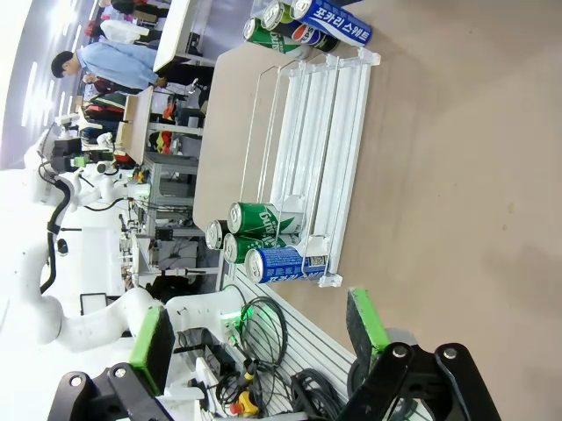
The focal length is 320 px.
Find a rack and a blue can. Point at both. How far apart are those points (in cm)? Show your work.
Rack: at (320, 127), depth ≈ 55.0 cm
Blue can: at (268, 265), depth ≈ 45.0 cm
Difference across the image ≈ 24.5 cm
Depth difference = 55.0 - 45.0 = 10.0 cm
Distance = √(difference across the image² + depth difference²) = √(24.5² + 10.0²) = 26.5 cm
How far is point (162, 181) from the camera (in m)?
2.933
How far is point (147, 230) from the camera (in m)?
2.627
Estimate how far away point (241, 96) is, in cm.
82.3
